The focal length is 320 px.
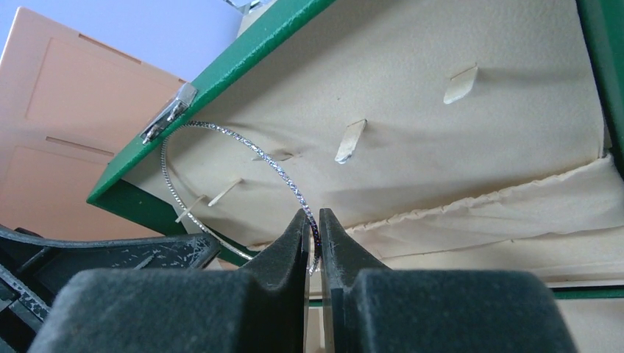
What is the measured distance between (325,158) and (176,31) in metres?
0.582

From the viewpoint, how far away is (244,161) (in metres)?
0.150

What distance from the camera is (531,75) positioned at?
0.090m

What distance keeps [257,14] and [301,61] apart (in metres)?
0.573

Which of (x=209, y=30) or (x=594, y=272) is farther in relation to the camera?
(x=209, y=30)

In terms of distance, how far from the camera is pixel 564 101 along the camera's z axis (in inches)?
3.76

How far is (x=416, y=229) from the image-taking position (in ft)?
0.563

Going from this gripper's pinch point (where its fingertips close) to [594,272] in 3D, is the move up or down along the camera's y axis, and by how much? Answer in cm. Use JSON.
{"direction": "down", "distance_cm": 2.7}

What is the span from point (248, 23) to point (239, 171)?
21.40 inches

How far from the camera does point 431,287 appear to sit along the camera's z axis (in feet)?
0.108

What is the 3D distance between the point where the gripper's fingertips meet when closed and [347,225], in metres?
0.044

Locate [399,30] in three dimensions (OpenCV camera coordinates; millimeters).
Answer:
(22, -40, 85)

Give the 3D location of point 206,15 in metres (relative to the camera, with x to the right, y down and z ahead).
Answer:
(-0.218, -0.325, 0.618)

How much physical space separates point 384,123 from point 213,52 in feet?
2.020

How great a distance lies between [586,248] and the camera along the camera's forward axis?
149mm

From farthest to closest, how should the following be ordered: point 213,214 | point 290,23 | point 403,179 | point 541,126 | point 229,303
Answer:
point 213,214 > point 403,179 > point 541,126 > point 290,23 > point 229,303

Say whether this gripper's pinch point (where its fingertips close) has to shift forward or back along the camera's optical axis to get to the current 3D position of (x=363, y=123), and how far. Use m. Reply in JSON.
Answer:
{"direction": "back", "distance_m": 0.035}

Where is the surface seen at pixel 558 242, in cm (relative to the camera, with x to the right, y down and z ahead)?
(11.9, 3.0, 15.7)

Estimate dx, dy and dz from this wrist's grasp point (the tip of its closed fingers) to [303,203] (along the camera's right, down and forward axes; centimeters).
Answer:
(-0.6, -0.4, 1.2)

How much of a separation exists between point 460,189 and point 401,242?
6.0cm

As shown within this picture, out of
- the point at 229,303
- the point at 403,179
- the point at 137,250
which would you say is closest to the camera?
the point at 229,303

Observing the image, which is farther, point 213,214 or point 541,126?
point 213,214

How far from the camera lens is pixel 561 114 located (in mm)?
100

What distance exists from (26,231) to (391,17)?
10.22 inches

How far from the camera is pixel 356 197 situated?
0.526ft

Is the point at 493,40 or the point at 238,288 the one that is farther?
the point at 493,40

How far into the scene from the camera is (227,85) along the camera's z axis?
0.090m
